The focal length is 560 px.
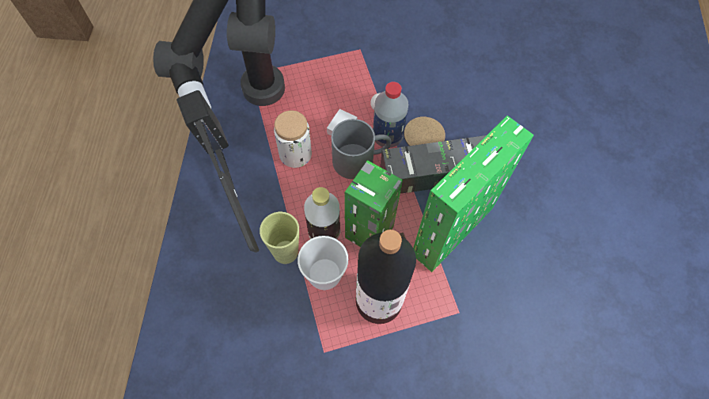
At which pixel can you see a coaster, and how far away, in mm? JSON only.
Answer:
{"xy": [423, 131], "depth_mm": 1214}

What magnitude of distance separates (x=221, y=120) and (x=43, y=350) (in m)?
1.227

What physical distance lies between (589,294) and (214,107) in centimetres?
86.3

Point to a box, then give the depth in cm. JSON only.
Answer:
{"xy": [469, 191], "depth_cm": 84.3}

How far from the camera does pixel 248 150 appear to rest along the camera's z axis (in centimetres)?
119.2

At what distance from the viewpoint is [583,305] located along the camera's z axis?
3.465 ft

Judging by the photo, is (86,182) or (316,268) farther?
(86,182)

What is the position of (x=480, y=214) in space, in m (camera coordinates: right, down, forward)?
(0.236, 0.027, 1.050)

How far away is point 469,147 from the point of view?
112.4cm

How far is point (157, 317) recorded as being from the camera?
1.036 metres

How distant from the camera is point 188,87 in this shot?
1096 mm

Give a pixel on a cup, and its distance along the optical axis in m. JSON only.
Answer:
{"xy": [323, 261], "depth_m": 1.082}

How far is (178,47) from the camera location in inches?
43.44

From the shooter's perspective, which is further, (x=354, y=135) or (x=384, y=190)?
(x=354, y=135)

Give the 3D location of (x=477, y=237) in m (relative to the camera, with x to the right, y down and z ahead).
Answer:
(0.244, 0.075, 1.113)

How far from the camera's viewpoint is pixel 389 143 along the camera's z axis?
3.736ft

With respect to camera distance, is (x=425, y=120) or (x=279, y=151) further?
(x=425, y=120)

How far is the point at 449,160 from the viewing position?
1111 millimetres

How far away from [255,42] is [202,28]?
0.108 metres

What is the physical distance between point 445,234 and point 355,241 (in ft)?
0.755
